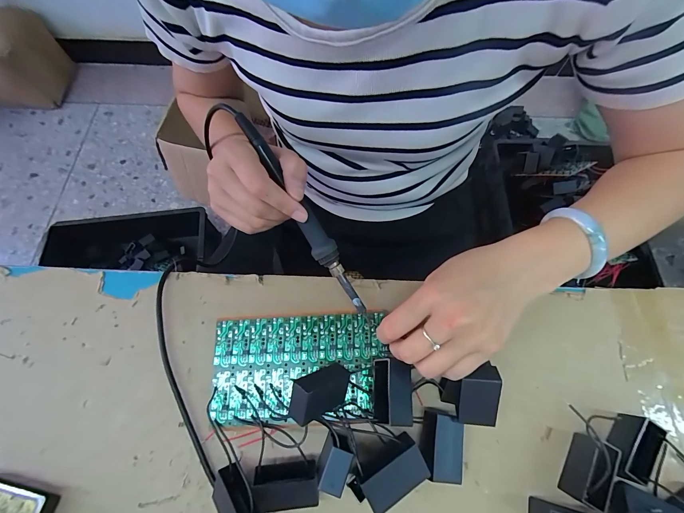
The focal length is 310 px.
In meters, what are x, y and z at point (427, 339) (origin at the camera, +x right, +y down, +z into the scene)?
(0.063, 0.061, 0.225)

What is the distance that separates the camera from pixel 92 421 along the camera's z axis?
0.270 m

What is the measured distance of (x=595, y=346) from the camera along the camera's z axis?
294 millimetres

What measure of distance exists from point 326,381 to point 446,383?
102 mm

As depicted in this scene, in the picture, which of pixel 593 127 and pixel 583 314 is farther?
pixel 593 127

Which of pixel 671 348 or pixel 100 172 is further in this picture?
pixel 100 172

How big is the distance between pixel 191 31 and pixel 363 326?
304 mm

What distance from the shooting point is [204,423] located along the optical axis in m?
0.269

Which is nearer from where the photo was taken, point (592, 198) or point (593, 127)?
point (592, 198)

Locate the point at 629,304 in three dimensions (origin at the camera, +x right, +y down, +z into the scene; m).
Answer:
(0.284, 0.048, 0.304)

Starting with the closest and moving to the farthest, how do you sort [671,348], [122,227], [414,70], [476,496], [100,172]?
[414,70] → [476,496] → [671,348] → [122,227] → [100,172]

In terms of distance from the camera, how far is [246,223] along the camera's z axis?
0.271m

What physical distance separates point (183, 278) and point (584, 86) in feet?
1.327

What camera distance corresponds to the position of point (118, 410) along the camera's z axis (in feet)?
0.899

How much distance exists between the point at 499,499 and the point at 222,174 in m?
0.350

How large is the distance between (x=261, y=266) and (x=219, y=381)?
0.720 feet

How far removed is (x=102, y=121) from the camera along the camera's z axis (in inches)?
53.74

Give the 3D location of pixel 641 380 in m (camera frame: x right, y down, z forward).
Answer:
(0.274, 0.113, 0.280)

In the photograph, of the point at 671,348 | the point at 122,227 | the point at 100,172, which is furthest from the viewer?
the point at 100,172

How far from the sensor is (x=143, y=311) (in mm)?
304

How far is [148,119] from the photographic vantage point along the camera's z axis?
1.375 metres

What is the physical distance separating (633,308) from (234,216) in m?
0.394

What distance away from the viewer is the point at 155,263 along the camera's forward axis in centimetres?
102.8
